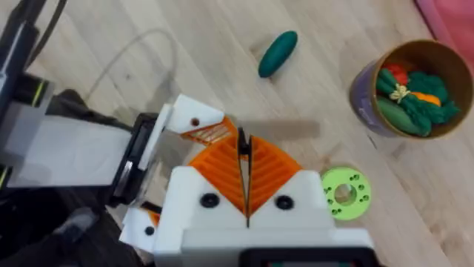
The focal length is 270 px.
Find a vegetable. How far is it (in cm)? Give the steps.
Location: (278, 54)
Endpoints: (259, 76), (295, 31)
Size in the image = √((295 − 259)² + (76 − 31)²) = 58 px
True size ≈ 9.2 cm
Depth = focal length × true size ÷ size in the image = 270 × 9.2 ÷ 58 = 42.8 cm
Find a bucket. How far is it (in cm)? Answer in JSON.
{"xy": [411, 84], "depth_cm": 40.6}
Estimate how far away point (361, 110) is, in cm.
42.6
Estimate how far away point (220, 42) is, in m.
0.466
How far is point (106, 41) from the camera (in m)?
0.464
